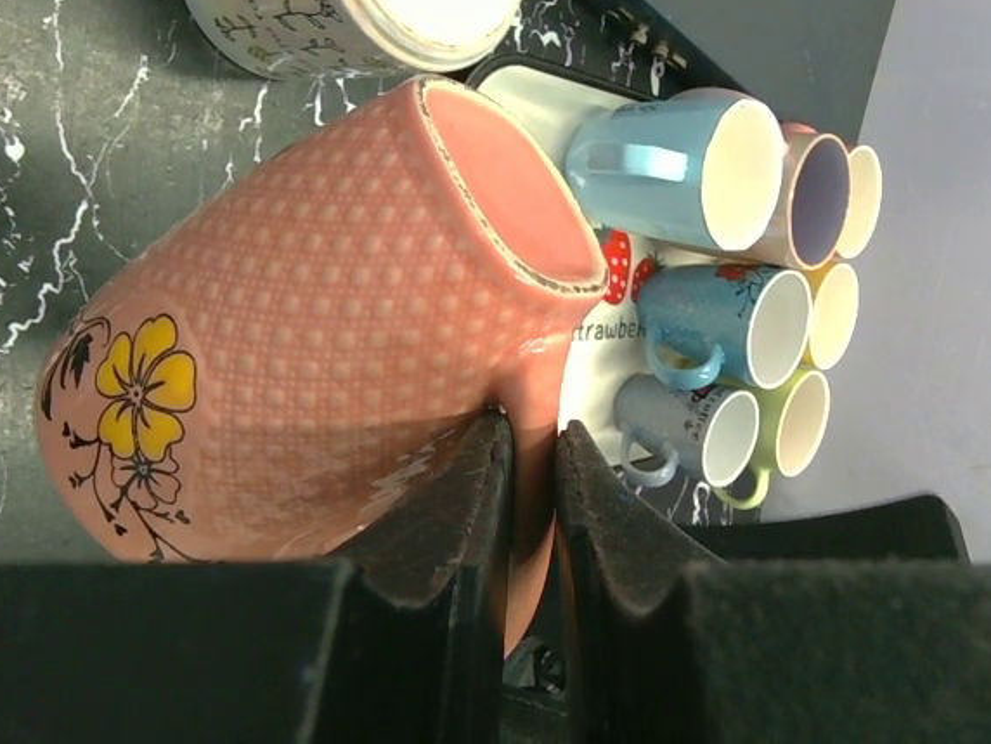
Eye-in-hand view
[request] If you index the photo as a matrix with rows counted from the top, does the handle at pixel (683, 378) sit in a later row than the blue mug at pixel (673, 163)?
[reply] Yes.
[request] To reach the handle from the image centre, should the gripper move away from or towards the image's left edge?
[reply] Away from.
[request] Which half of the photo could be discarded by mistake without losing the blue mug, right or left?
[reply] Left.
[request] Which of the handle or the blue mug sits with a smaller gap to the image's lower border?
[reply] The handle.
